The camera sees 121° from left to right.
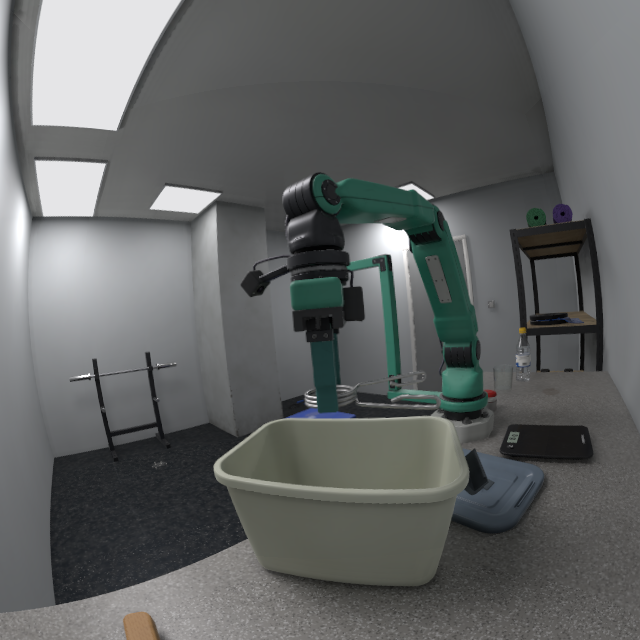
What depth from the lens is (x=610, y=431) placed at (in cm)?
46.2

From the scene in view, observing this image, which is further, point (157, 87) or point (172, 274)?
point (172, 274)

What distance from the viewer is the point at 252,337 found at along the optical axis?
3.292 metres

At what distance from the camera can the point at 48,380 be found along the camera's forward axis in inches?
87.70

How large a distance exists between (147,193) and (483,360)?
161.04 inches

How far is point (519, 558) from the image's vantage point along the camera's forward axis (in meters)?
0.252

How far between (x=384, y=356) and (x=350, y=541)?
407.2cm

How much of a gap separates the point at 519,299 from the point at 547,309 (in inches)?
78.23

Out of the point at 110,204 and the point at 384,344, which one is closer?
the point at 110,204

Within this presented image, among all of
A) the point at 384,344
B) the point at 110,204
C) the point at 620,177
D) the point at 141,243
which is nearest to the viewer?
the point at 620,177

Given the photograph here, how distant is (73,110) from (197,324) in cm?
278.5

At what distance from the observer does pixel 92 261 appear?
2648 millimetres

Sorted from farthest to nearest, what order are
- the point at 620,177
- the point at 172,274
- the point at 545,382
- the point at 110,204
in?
1. the point at 172,274
2. the point at 110,204
3. the point at 545,382
4. the point at 620,177

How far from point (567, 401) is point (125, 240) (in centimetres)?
392.9

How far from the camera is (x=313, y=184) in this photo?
11.71 inches

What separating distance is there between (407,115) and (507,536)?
2.300 metres

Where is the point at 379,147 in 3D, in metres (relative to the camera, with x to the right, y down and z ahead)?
(0.497, -1.440, 2.226)

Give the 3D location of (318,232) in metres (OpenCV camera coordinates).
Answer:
(-0.002, -0.089, 0.300)

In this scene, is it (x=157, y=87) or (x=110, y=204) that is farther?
(x=110, y=204)

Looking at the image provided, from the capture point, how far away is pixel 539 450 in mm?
483

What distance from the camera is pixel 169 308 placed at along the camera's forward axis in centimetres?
332.3

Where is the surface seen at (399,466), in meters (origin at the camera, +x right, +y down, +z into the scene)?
(0.123, 0.226, 0.421)

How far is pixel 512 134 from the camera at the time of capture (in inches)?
71.97
